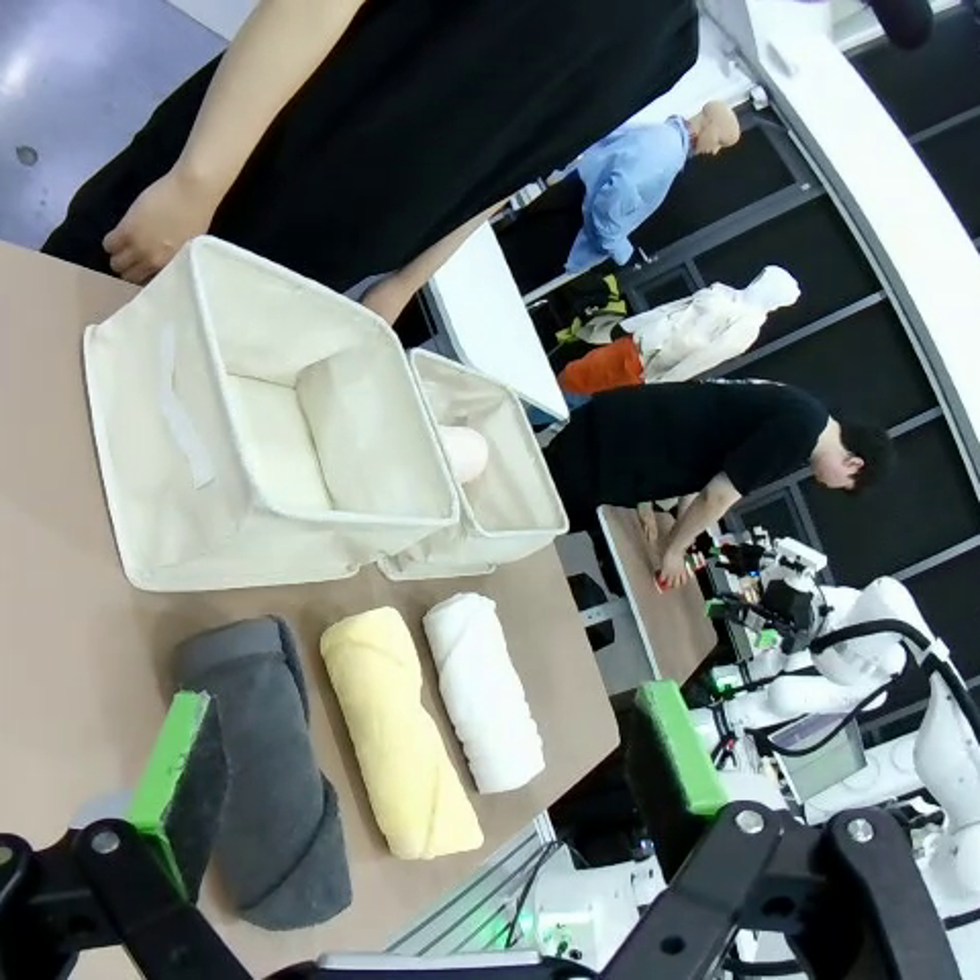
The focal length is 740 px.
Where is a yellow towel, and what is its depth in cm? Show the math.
Pixel: (425, 815)
Opposite edges: (356, 753), (435, 724)
Size in the image = √((435 - 356)² + (753 - 724)²) = 84 px
Real size ≈ 7.0 cm
Distance from the camera = focal length · real size / size in the image = 740 · 7.0 / 84 = 61.7 cm
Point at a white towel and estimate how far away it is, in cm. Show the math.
Pixel: (484, 695)
Opposite edges: (451, 599), (516, 789)
Size in the image = √((516 - 451)² + (789 - 599)²) = 201 px
Real size ≈ 21.3 cm
Distance from the camera = focal length · real size / size in the image = 740 · 21.3 / 201 = 78.4 cm
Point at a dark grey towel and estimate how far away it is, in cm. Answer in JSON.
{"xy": [280, 852], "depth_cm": 41.8}
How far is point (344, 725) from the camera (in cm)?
61.5
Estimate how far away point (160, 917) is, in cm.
7.8
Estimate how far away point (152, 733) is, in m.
0.447
